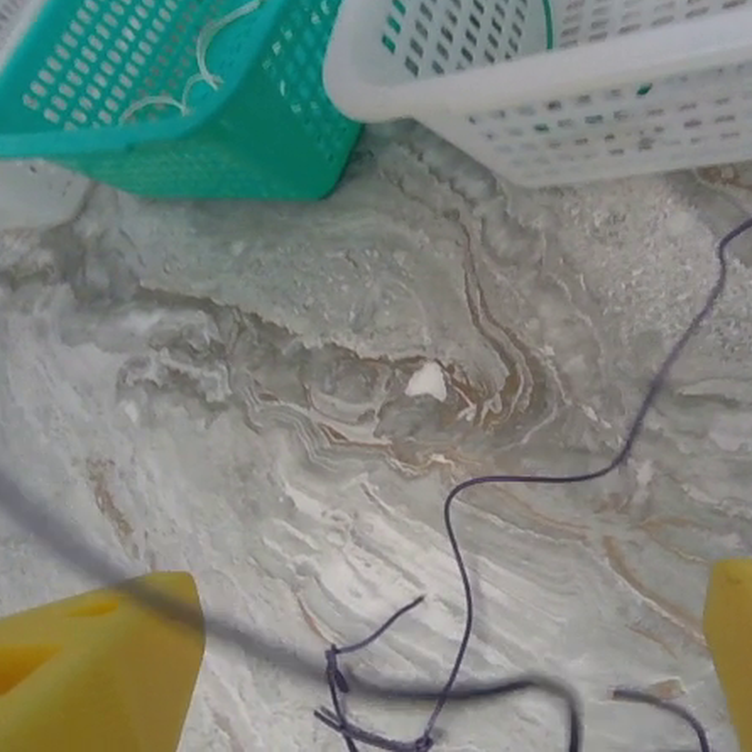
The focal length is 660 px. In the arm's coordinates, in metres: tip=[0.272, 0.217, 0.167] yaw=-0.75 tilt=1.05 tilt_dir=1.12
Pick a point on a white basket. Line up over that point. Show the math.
White basket: at (707, 63)
Spot straight below the gripper: (672, 669)
Offset right in the picture ≈ 0.056 m
Offset up in the picture ≈ 0.133 m
Picture right, in the arm's axes = (cos(yaw), sin(yaw)) = (cos(-0.75), sin(-0.75)) = (0.732, -0.682)
Picture up, in the arm's axes = (-sin(yaw), cos(yaw)) = (0.682, 0.732)
Move = offset right × picture right + offset up × picture up = 0.056 × (0.732, -0.682) + 0.133 × (0.682, 0.732) = (0.132, 0.059) m
Goal = tip + move = (0.272, 0.217) + (0.132, 0.059) = (0.404, 0.276) m
Length of the move = √(0.132² + 0.059²) = 0.145 m
Lined up to begin with (within 0.02 m)? 0.145 ≥ 0.02, so no
